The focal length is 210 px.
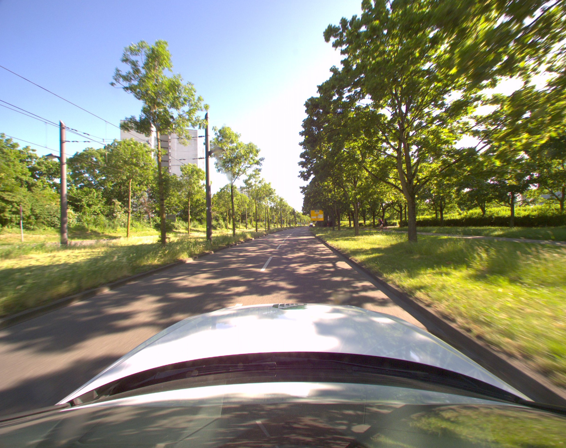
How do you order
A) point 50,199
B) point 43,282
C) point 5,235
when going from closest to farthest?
point 43,282
point 5,235
point 50,199

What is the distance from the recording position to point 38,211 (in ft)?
74.2

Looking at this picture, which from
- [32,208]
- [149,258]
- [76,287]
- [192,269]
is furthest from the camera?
[32,208]

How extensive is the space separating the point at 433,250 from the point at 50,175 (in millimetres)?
47563

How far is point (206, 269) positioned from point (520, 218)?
120 ft

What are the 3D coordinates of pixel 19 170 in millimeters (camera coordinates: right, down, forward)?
(-32425, -6257, 25728)

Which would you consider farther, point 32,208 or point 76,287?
point 32,208

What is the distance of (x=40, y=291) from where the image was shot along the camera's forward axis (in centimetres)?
399

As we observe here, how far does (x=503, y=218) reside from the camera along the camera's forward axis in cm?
2752

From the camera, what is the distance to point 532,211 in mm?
25326

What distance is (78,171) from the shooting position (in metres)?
43.8

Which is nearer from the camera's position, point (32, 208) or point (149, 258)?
point (149, 258)

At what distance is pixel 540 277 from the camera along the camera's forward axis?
440cm

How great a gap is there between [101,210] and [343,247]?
117 feet

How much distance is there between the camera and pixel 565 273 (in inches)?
171

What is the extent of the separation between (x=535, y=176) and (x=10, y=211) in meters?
49.3

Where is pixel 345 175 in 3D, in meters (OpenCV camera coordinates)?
(5.24, -4.21, 19.07)

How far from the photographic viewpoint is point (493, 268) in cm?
505

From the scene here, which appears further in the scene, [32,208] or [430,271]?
[32,208]

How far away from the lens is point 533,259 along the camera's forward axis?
5.44m

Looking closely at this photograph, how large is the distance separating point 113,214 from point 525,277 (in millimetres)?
41410

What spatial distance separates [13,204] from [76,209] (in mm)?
7974

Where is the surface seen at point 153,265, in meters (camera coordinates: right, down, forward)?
(-4.50, 1.43, 7.16)
